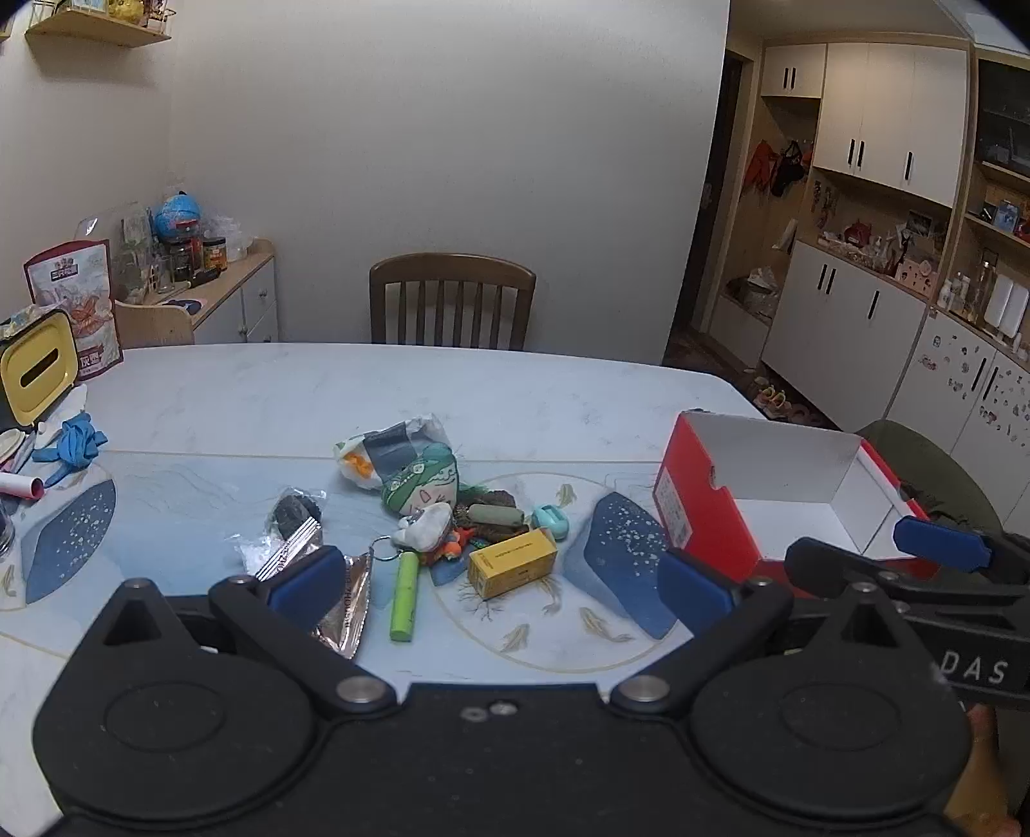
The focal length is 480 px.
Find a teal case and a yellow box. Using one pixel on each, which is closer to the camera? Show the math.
Teal case: at (550, 521), depth ≈ 42.9 cm
Yellow box: at (512, 561), depth ≈ 36.9 cm
Comparison: 36.9 < 42.9
Answer: yellow box
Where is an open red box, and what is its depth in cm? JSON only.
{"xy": [702, 515], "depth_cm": 38.7}
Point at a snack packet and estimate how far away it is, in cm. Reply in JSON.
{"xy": [386, 451], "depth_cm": 45.3}
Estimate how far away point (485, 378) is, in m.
0.688
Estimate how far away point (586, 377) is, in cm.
73.3
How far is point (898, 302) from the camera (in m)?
1.531
